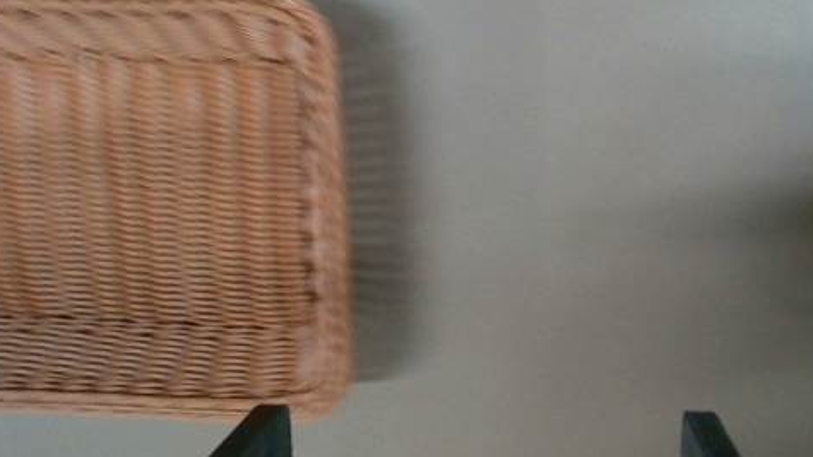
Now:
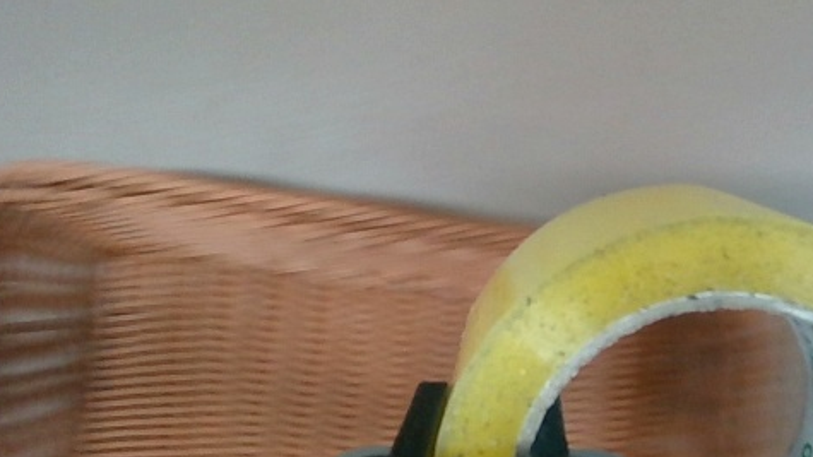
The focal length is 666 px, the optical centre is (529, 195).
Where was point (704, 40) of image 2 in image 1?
out of view
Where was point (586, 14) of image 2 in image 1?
out of view
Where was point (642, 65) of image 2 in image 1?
out of view
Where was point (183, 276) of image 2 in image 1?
out of view
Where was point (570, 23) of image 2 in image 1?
out of view
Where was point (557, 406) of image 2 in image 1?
on the gripper
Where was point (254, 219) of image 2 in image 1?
out of view
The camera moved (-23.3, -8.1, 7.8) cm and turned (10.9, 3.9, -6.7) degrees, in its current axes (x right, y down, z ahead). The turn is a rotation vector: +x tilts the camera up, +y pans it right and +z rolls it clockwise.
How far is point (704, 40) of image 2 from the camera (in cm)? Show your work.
Match in image 1: out of view, so can't triangulate
Depth by eye ≈ 33.2 cm
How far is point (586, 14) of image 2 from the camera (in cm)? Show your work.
Match in image 1: out of view, so can't triangulate
Depth by eye ≈ 32.9 cm
